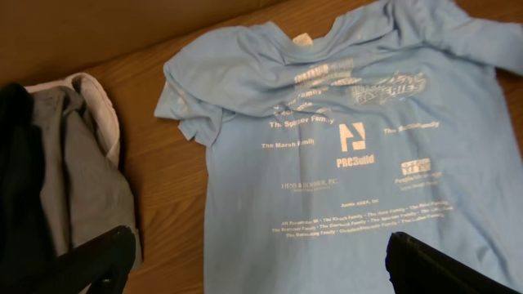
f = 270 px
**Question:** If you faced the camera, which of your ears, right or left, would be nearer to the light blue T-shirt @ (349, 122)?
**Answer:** left

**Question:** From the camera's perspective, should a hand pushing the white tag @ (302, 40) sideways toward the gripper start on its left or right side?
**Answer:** right

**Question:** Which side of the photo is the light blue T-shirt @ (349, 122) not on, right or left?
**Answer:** left

